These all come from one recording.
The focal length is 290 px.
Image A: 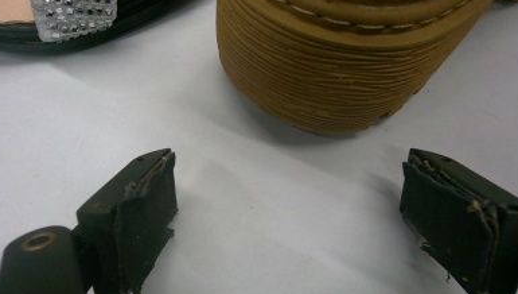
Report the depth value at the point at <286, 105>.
~9.7 centimetres.
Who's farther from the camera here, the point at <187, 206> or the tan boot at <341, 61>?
The point at <187, 206>.
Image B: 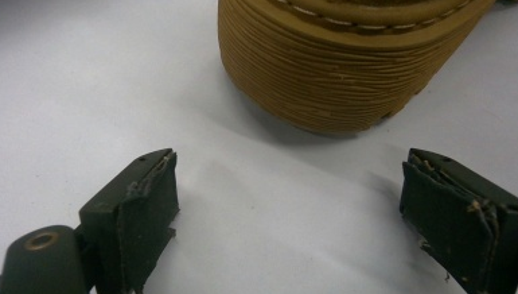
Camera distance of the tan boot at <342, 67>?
~8.0 centimetres.
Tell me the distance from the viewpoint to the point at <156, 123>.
~12.2 centimetres.
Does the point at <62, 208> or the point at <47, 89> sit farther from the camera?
The point at <47, 89>.
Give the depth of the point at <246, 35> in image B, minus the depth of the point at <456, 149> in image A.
-2.6 centimetres.
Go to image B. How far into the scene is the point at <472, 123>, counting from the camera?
~12.0 centimetres.
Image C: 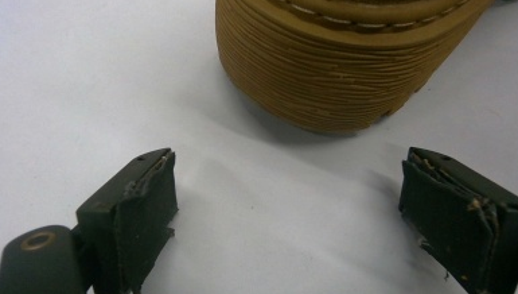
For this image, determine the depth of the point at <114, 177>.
~7.3 centimetres.
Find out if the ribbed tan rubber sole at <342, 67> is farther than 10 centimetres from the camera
Nope.
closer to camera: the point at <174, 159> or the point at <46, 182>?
The point at <174, 159>.
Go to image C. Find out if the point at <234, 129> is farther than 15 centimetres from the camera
Nope.
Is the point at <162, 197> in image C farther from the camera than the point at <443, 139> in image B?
Nope.
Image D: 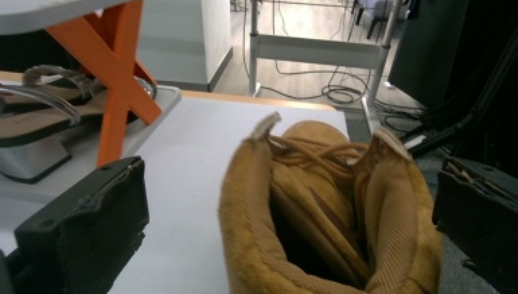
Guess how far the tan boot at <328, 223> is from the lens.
~14.0 centimetres.
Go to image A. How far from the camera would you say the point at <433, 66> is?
~9.1 centimetres.
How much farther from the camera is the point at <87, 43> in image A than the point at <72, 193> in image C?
3.5 centimetres.
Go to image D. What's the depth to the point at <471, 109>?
~111.8 centimetres.
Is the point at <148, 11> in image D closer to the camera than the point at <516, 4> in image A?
Nope.
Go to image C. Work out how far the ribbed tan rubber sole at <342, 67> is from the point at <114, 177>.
~6.5 centimetres.
